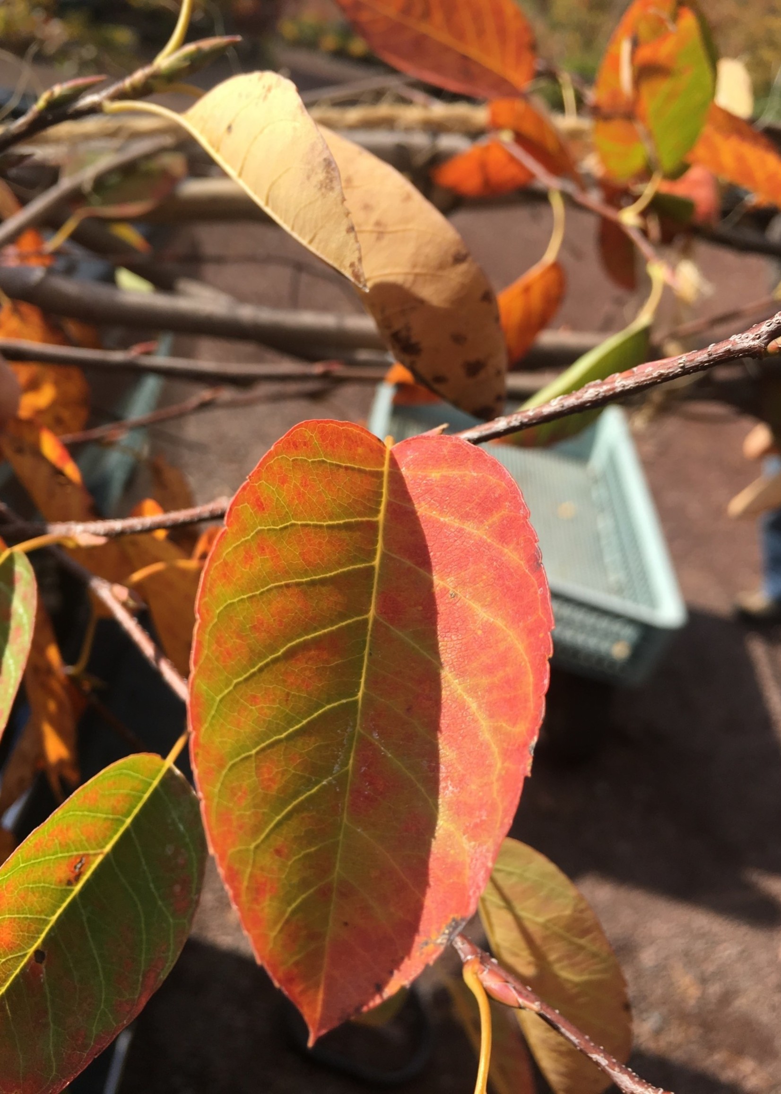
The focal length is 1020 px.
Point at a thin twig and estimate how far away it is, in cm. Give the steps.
Location: (590, 204)
Edge pixels: (502, 142), (675, 282)
Span in the image = sqrt((675 - 502)^2 + (282 - 142)^2) = 223 px
True span: about 4.5 cm
Depth = focal length * true span / span in the image = 1020 * 4.5 / 223 = 20.6 cm
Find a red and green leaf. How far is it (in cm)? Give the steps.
Location: (365, 701)
Edge pixels: (326, 1029), (387, 448)
Span in the image = sqrt((387 - 326)^2 + (1029 - 448)^2) = 584 px
True span: about 5.9 cm
Depth = focal length * true span / span in the image = 1020 * 5.9 / 584 = 10.3 cm
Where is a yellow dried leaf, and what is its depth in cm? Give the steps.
Location: (424, 284)
Edge pixels: (326, 129), (492, 416)
Span in the image = sqrt((492 - 326)^2 + (416 - 129)^2) = 332 px
True span: about 4.4 cm
Depth = focal length * true span / span in the image = 1020 * 4.4 / 332 = 13.5 cm
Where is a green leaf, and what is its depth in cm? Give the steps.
Location: (584, 374)
Edge pixels: (522, 445), (650, 319)
Span in the image = sqrt((650 - 522)^2 + (445 - 319)^2) = 180 px
True span: about 2.7 cm
Depth = focal length * true span / span in the image = 1020 * 2.7 / 180 = 15.3 cm
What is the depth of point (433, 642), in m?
0.106
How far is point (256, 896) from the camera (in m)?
0.101
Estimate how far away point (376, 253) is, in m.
0.134
